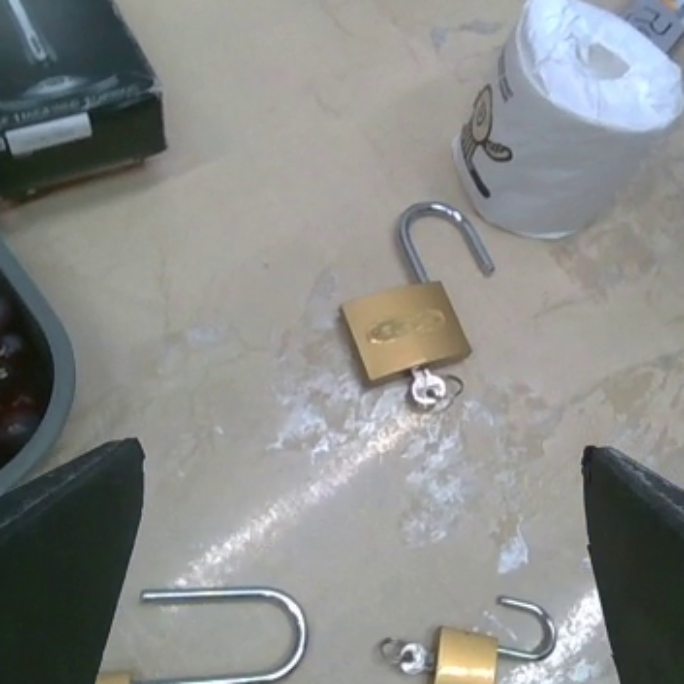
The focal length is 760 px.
Q1. need to line the fingers up with the small brass padlock located at column 404, row 328, which way, left or right? Answer in a sentence.
A1. Relative to the end effector, the small brass padlock located at column 404, row 328 falls on the right.

Q2. How much more forward travel do the fingers need to be level with the small brass padlock located at column 404, row 328? Answer in a sentence.
A2. The forward distance from the fingertips along the tool axis to the small brass padlock located at column 404, row 328 is 217 millimetres.

